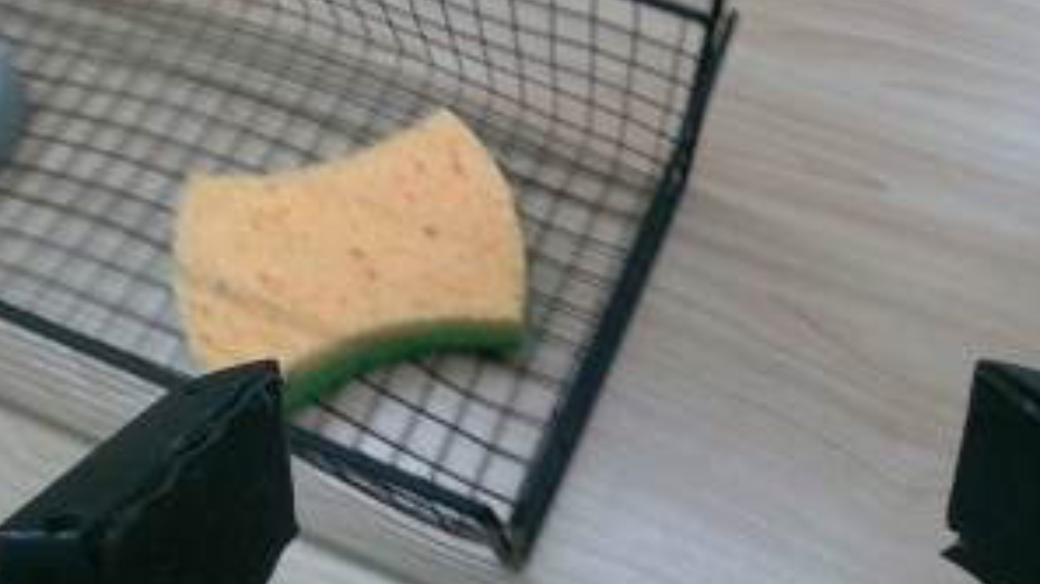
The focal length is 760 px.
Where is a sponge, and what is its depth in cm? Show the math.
Location: (351, 257)
Endpoints: (179, 308), (517, 219)
Size in the image = sqrt((517 - 179)**2 + (308 - 219)**2) = 350 px
Actual size ~ 9.9 cm
Distance from the camera = focal length * actual size / size in the image = 760 * 9.9 / 350 = 21.5 cm
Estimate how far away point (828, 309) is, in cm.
24.7
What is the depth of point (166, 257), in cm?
25.2
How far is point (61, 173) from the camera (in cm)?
26.5
